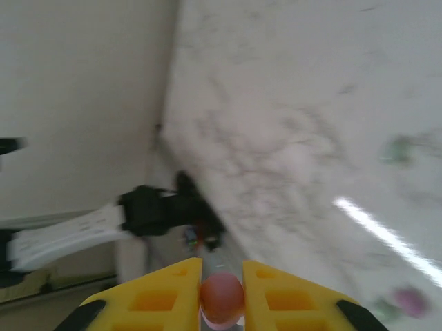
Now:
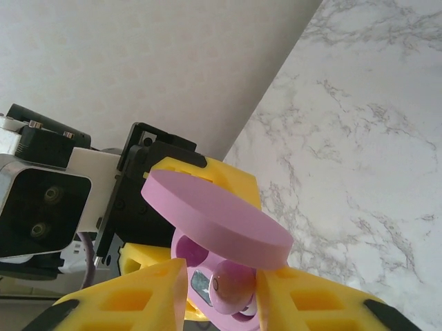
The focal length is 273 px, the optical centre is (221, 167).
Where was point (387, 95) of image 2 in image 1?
out of view
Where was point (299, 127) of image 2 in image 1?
[216, 36]
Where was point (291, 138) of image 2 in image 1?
[212, 52]
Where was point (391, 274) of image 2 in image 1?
[323, 168]
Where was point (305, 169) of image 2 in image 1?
[231, 83]
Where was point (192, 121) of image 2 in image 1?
[117, 72]
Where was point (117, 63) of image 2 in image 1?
out of view
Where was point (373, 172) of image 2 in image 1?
[289, 58]
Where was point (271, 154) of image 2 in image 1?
[200, 79]
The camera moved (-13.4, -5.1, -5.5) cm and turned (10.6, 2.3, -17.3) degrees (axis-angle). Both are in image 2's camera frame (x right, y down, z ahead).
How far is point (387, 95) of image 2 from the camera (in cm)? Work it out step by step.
Match in image 1: out of view, so can't triangulate
Estimated depth ≈ 42.9 cm
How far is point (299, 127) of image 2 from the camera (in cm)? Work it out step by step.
Match in image 1: (216, 36)
Lens distortion: small
Corrected for the turn = (216, 36) rotated by (-10.6, -2.3, 17.3) degrees = (235, 96)
Disparity in x = 235 - 299 = -64 px
Pixels from centre = 235 - 221 = 14 px
Depth = (focal length · move right - pixels from centre · move ahead) / disparity = (273 · (-13.4) - 14 · (-5.5)) / (-64) = (-3658.2 - (-77)) / (-64) = -3581.2 / (-64) = 56.0 cm
